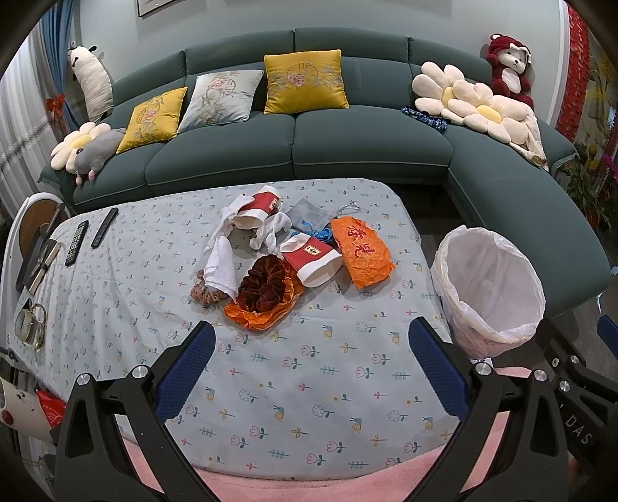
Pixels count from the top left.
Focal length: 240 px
Prompt: Determine whether the surface at (394, 116) is positioned at a distance of less than 20 inches from the camera.
[A] No [B] Yes
Response: A

Prompt: Do you think the surface at (137, 240) or the surface at (277, 79) is closer to the camera?
[A] the surface at (137, 240) [B] the surface at (277, 79)
Response: A

Prompt: How far does the surface at (351, 165) lie from the point of view of this shot?
[A] 35.2 inches [B] 61.5 inches
Response: A

Prompt: the surface at (409, 83) or the surface at (311, 216) nearer to camera
[A] the surface at (311, 216) [B] the surface at (409, 83)
Response: A

Prompt: Distance of the surface at (139, 297) from the lens?
[A] 28.2 inches [B] 14.3 inches
Response: B

Prompt: Kindly provide the distance between the surface at (139, 297) and the surface at (311, 216).
[A] 9.2 inches [B] 15.0 inches
Response: B

